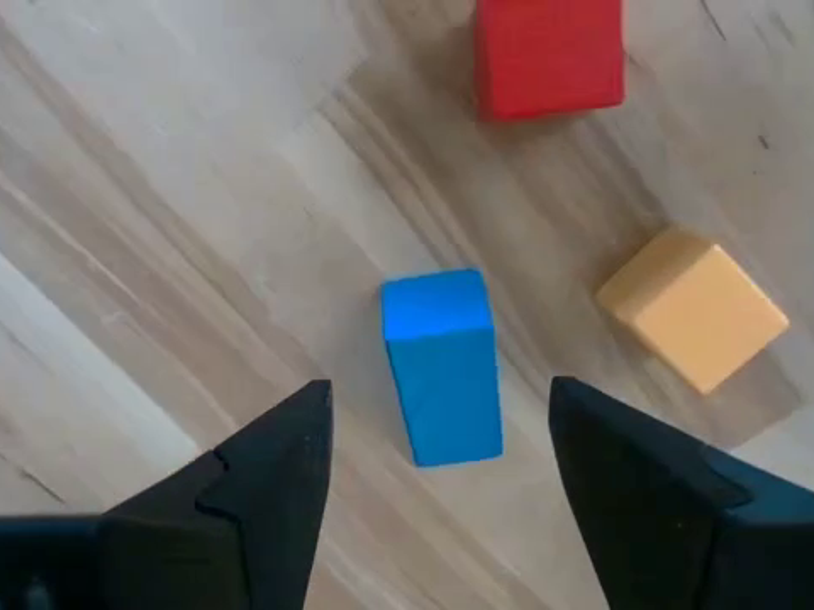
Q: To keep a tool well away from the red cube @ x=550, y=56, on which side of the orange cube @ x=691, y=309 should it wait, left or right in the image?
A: right
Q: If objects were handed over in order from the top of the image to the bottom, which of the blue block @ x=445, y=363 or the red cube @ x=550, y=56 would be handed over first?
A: the red cube
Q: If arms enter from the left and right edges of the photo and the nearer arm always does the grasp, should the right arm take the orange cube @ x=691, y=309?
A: yes
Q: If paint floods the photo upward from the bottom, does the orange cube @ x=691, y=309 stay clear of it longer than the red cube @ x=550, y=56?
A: no
